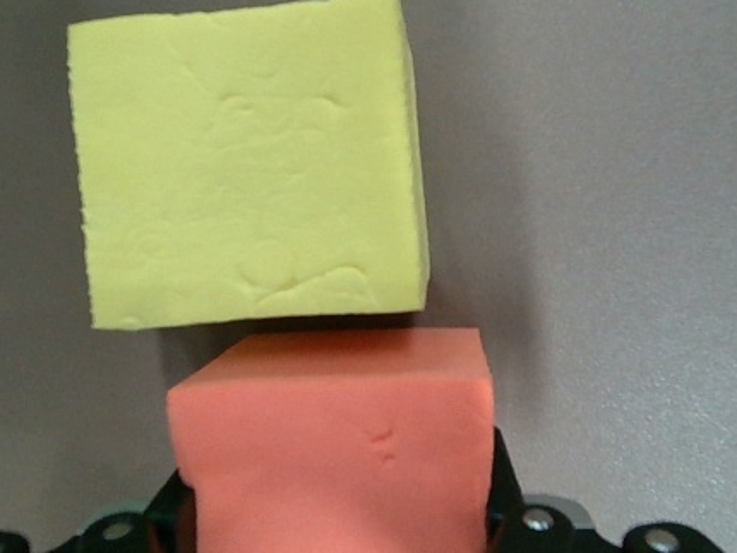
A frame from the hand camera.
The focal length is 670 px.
Q: The yellow cube near column 251, row 182 width? Roughly is fine.
A: approx. 64 millimetres
Q: Quick check: how far is the yellow cube near column 251, row 182 from the red cube near column 336, row 457? Roughly is fine.
A: approx. 54 millimetres
